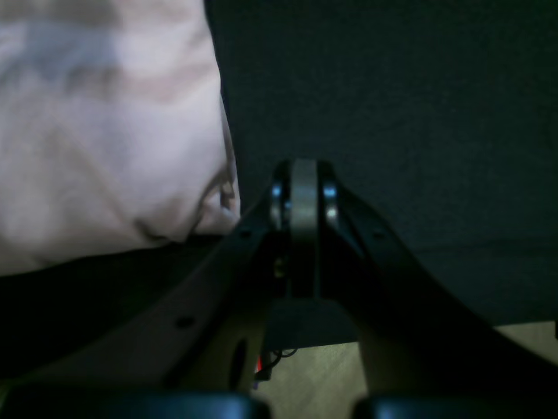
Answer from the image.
What's nearer the camera in this picture, the spot at (131, 312) or the spot at (199, 110)?
spot at (199, 110)

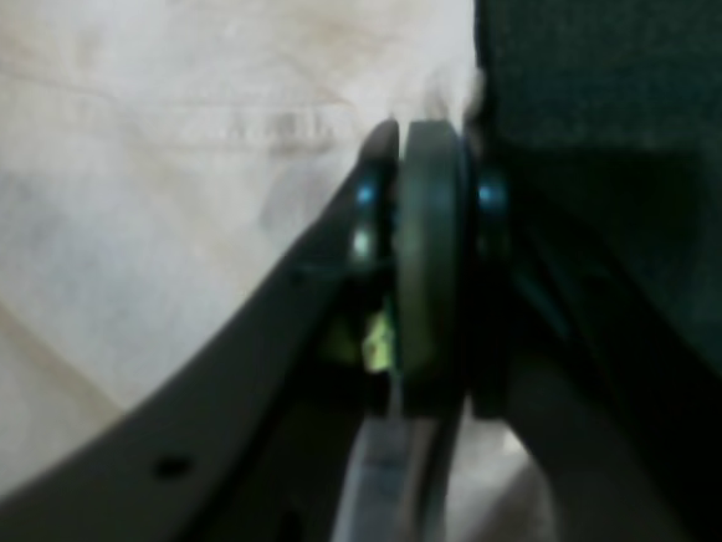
What's nearer the camera in this picture, the spot at (259, 419) or the spot at (590, 11)?
spot at (259, 419)

